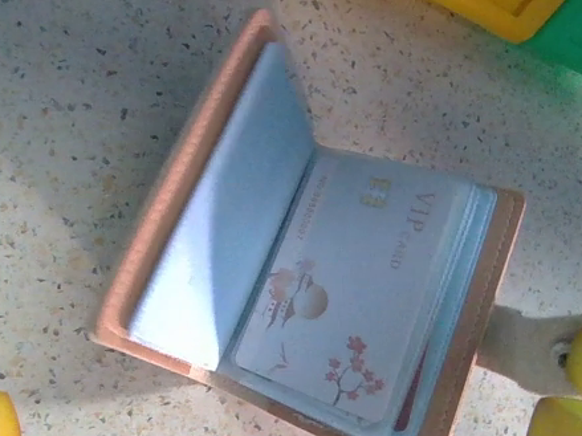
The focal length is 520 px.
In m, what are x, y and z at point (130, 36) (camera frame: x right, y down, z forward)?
(-0.056, -0.063, 0.179)

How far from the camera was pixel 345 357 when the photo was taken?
0.155 m

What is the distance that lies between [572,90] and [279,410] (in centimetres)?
26.3

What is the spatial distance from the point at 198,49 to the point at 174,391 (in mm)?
124

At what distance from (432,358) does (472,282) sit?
0.085 feet

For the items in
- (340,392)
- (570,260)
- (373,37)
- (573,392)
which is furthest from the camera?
(570,260)

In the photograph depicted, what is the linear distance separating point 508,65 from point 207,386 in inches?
8.92

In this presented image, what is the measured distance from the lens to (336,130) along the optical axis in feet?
0.727

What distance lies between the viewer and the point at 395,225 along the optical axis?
164mm

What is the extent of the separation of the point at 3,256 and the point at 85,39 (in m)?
0.076

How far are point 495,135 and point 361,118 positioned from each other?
87 mm

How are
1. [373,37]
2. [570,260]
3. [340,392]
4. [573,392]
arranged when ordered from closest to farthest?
[573,392] < [340,392] < [373,37] < [570,260]

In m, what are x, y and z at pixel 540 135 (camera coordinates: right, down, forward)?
(0.137, -0.045, 0.293)

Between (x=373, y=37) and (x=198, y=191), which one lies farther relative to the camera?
(x=373, y=37)

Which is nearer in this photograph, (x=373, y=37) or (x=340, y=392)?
(x=340, y=392)

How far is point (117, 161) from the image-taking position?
0.569ft

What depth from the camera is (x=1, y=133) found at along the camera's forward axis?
0.156 m

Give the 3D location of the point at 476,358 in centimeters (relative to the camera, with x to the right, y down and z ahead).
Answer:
(5.5, 4.2, 15.4)

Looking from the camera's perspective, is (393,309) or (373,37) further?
(373,37)

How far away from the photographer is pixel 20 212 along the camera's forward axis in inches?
6.17

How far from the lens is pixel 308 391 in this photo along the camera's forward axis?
155mm

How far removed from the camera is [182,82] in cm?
18.7

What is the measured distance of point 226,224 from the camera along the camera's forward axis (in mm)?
151
